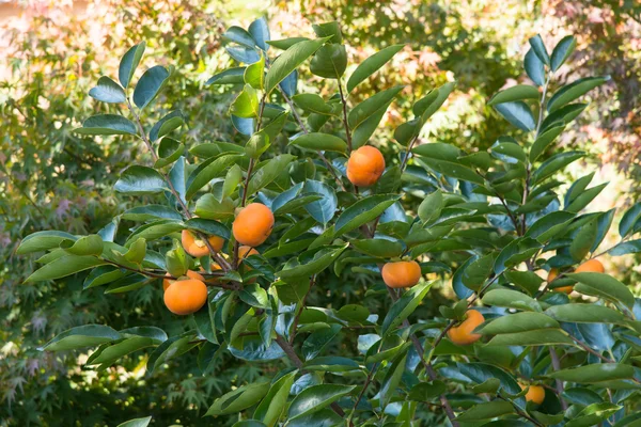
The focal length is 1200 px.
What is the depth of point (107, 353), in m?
1.861
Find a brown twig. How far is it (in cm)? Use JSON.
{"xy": [345, 117], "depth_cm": 195.9}
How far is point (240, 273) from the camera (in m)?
1.890
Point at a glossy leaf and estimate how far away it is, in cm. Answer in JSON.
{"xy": [291, 61], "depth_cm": 174.3}
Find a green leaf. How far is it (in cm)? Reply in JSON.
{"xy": [595, 373], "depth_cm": 181.4}
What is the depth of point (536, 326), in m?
1.780
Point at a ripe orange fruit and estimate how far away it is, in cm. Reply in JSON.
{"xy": [186, 296], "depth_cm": 178.8}
